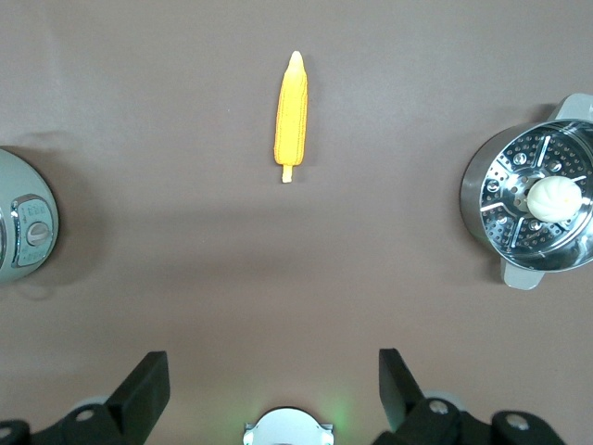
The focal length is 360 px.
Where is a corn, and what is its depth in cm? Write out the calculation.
Position in the image: (291, 118)
Edges: (286, 182), (296, 51)
Size in pixels = √((296 − 286)² + (182 − 51)²) = 131 px
Physical size ≈ 21.0 cm
Depth = focal length × physical size ÷ size in pixels = 360 × 21.0 ÷ 131 = 57.7 cm
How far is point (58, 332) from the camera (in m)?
0.715
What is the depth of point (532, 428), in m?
0.092
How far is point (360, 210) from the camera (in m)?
0.642
